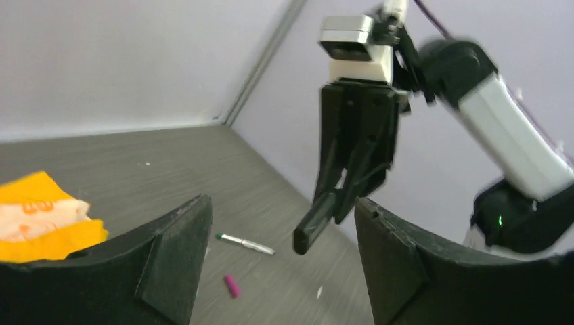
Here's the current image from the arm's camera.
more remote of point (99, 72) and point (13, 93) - point (99, 72)
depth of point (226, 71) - 838 mm
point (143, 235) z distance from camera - 90 mm
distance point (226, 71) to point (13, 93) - 482 mm
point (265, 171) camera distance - 893 mm
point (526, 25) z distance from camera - 646 mm
